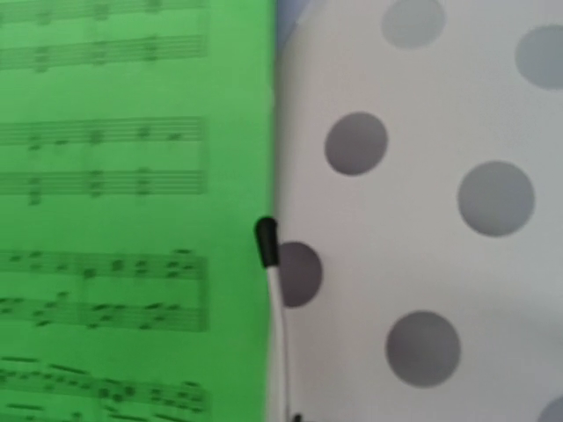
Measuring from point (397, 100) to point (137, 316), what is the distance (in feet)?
0.357

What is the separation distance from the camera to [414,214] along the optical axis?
12.9cm

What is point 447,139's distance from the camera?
129 millimetres

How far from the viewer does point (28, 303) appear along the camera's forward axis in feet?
0.457

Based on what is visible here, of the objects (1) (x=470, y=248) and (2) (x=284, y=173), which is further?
(2) (x=284, y=173)

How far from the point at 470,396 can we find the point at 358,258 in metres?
0.052

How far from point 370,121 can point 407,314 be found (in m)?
0.062

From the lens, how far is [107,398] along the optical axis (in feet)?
0.456

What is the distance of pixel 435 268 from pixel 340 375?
0.043m

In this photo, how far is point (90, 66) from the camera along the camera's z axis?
0.448ft

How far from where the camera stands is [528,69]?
123mm

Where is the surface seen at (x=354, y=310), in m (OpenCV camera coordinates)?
(0.023, 0.030, 0.132)

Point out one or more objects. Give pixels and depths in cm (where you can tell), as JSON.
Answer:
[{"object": "wire holder", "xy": [274, 299]}, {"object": "desk", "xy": [423, 220], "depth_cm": 12.8}]

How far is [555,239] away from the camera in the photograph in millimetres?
113

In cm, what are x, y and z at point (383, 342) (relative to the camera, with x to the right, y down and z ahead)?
(3.1, 3.9, 12.8)

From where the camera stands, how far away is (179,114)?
0.448ft
